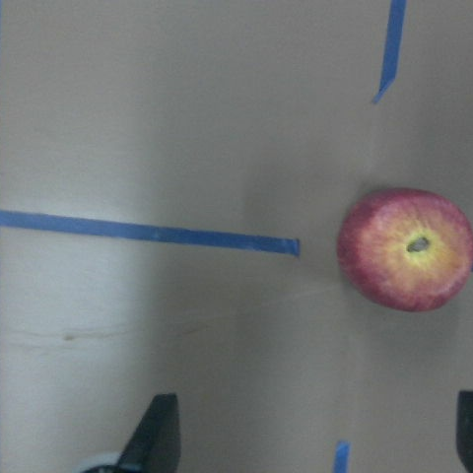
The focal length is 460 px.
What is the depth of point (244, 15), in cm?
28.1
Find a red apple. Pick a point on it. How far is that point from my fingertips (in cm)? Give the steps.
Where the fingertips would meet: pixel (315, 402), depth ≈ 16.0 cm
Red apple: pixel (407, 246), depth ≈ 24.5 cm
Forward = object depth - fingertip depth = 24.5 - 16.0 = 8.5 cm
Right of the fingertips ≈ 5.6 cm
Down from the fingertips ≈ -5.3 cm
Straight-line distance = √(forward² + right² + down²) = √(8.5² + 5.6² + (-5.3)²) = 11.5 cm
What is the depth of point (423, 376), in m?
0.32
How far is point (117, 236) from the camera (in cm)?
29.2
